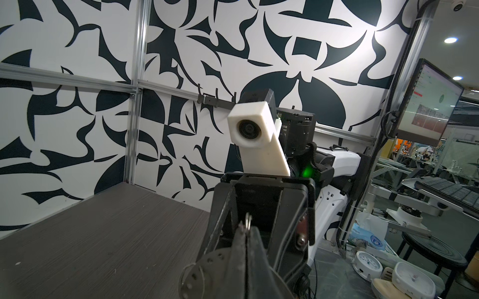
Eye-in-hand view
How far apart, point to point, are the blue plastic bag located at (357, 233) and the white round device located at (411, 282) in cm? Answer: 22.5
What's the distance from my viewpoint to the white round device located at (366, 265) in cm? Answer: 58.8
